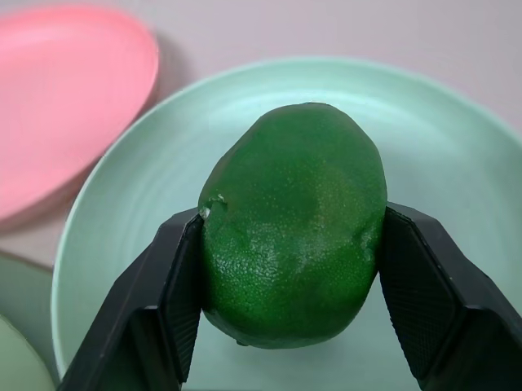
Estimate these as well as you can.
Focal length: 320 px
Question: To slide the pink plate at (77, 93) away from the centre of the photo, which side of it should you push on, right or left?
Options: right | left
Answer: right

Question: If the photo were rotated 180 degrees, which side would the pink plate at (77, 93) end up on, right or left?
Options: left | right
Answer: right

